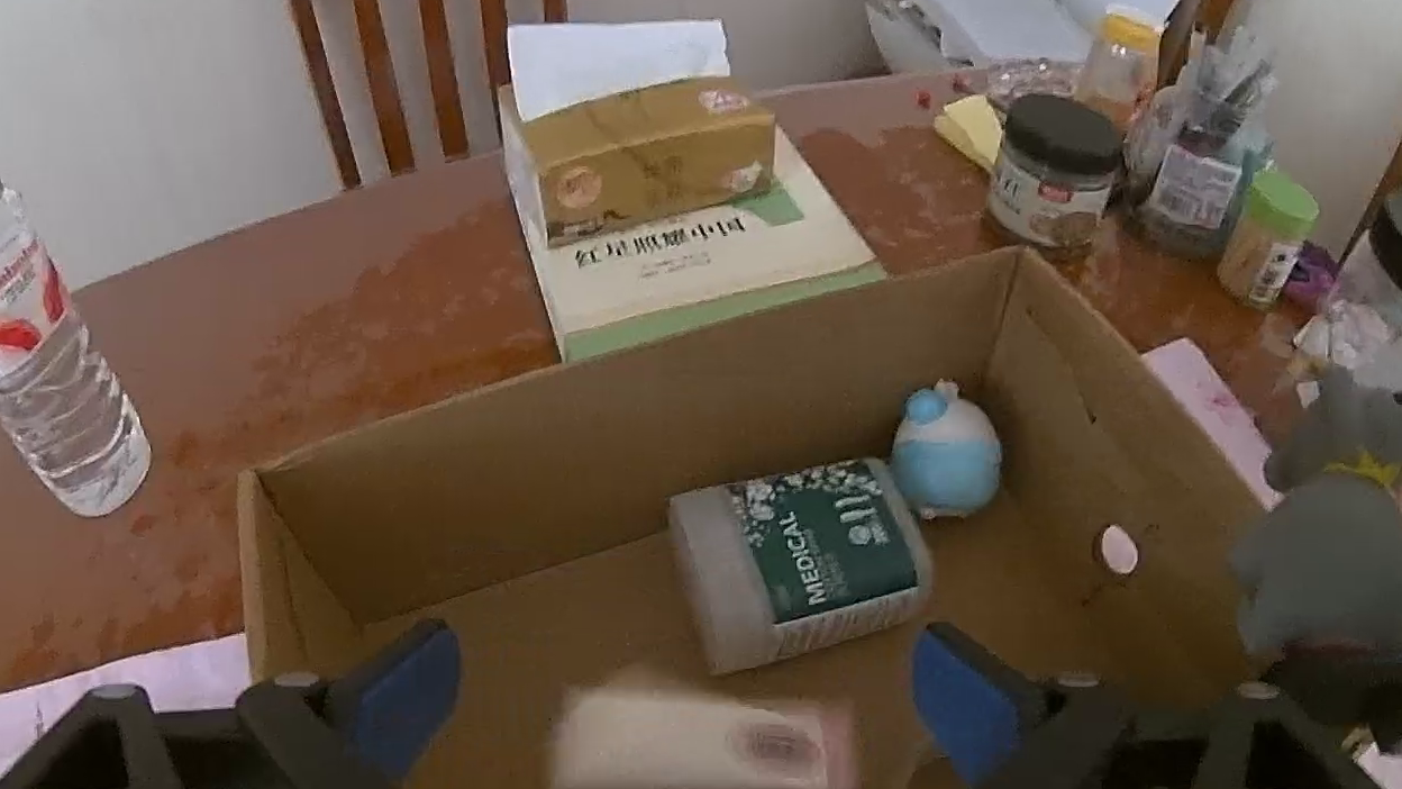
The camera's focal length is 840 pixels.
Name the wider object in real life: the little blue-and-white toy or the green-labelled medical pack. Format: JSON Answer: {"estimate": "green-labelled medical pack"}
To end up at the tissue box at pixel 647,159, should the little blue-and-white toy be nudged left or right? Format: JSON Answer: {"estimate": "left"}
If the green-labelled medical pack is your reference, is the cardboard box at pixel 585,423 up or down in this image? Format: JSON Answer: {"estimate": "up"}
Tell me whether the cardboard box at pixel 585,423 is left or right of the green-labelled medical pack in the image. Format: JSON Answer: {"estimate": "left"}
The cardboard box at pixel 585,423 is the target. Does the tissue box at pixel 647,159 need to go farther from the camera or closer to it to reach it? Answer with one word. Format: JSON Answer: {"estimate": "closer"}
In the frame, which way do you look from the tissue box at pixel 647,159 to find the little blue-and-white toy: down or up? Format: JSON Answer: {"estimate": "down"}
